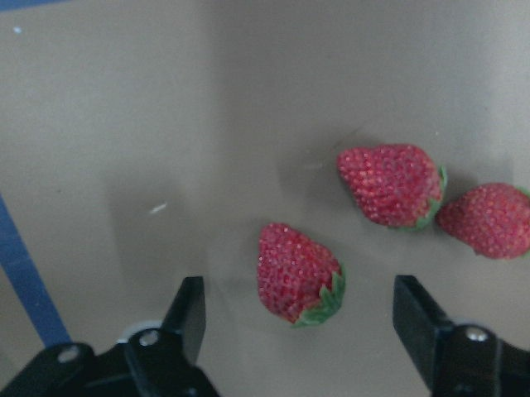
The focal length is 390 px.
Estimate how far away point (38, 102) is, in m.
0.114
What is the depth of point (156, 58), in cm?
11.8
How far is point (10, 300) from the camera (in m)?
0.136
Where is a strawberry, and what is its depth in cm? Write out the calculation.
Position in the image: (301, 276)
Opposite edges: (301, 232), (301, 325)
Size in pixels = 325 - 232 = 93 px
Real size: about 3.3 cm
Distance = focal length * real size / size in pixels = 390 * 3.3 / 93 = 13.8 cm
